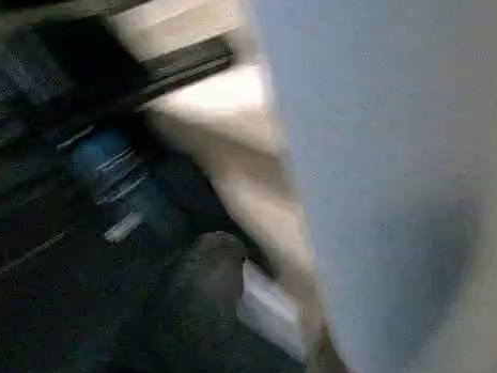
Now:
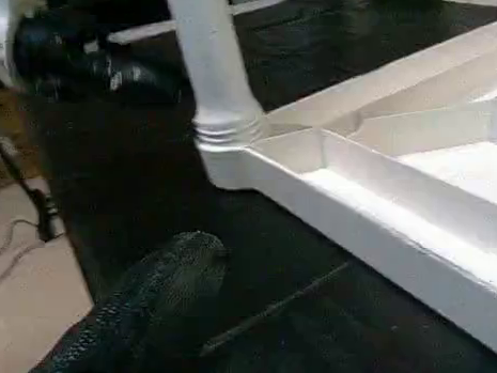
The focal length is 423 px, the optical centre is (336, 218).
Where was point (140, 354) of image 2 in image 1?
on the gripper
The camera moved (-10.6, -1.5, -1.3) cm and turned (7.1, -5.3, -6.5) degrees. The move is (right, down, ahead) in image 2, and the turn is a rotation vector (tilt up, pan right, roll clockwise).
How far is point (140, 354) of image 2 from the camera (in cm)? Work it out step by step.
Match in image 1: it moves with the camera, so can't triangulate
Depth ≈ 6.7 cm
